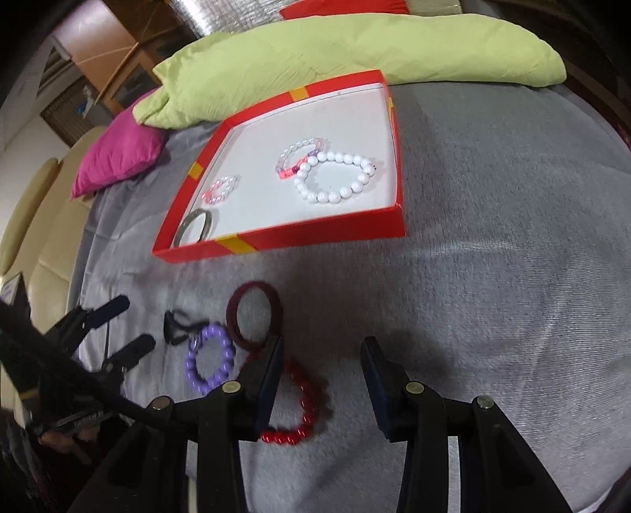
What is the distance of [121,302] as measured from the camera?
0.630 feet

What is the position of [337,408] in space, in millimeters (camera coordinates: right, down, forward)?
(10, 75, 125)

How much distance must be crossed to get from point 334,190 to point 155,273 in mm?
244

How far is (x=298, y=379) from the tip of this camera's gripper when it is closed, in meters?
0.029

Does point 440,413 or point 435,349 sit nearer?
point 440,413

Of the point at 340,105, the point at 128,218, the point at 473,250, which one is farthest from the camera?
the point at 128,218

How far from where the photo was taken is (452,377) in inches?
4.22

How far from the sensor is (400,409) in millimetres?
72

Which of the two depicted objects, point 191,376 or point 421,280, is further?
point 191,376

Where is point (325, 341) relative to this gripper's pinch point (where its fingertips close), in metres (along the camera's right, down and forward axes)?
(0.002, 0.002, 0.014)

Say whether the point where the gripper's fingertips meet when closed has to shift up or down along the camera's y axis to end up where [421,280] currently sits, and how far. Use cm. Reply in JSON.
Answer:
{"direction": "up", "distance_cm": 3.5}

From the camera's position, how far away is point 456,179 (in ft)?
0.510

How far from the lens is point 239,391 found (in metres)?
0.076

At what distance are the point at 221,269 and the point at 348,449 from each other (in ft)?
0.577

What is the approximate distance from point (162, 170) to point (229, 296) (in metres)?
0.528

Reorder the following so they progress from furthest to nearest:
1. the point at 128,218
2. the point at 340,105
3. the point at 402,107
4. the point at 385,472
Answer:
the point at 128,218 > the point at 340,105 > the point at 402,107 > the point at 385,472

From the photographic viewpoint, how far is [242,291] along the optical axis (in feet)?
0.600

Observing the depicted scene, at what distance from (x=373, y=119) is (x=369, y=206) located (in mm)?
129

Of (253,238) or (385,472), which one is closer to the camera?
(385,472)

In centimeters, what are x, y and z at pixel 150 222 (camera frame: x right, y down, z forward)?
(-29.7, -9.7, 34.1)

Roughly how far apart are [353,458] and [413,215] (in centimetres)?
16.0

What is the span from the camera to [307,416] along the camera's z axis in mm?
124

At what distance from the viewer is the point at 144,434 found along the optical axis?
0.050 meters

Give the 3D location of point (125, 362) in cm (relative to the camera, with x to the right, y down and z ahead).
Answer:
(-15.4, 6.7, 13.8)

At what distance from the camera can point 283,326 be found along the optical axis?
159mm

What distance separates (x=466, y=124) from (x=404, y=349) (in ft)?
0.752

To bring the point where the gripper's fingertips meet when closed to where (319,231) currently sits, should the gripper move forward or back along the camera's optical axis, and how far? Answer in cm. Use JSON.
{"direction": "forward", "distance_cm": 2.9}
